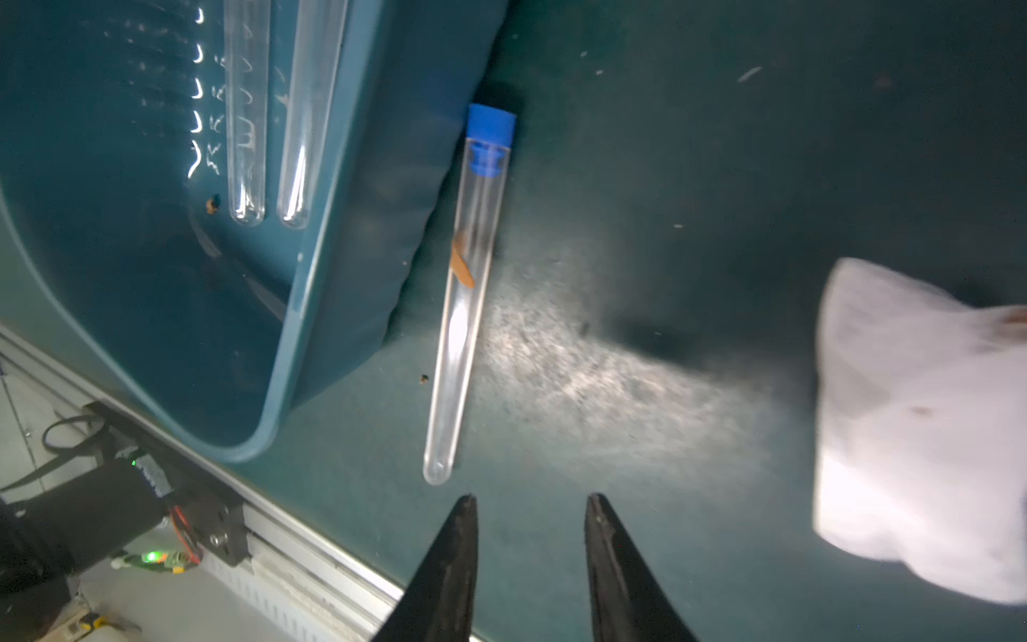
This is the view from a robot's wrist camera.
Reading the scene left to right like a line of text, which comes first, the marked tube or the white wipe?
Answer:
the marked tube
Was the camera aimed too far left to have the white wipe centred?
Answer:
yes
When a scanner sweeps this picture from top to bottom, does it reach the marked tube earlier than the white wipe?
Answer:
yes
